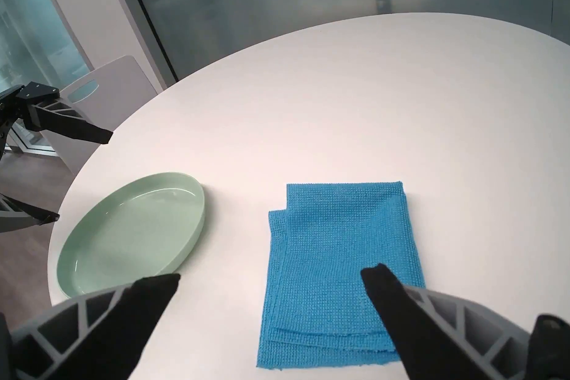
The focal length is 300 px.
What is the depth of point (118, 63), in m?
1.054
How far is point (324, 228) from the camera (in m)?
0.256
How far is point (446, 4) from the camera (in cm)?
68.4
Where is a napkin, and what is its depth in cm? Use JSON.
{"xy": [338, 280], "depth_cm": 21.9}
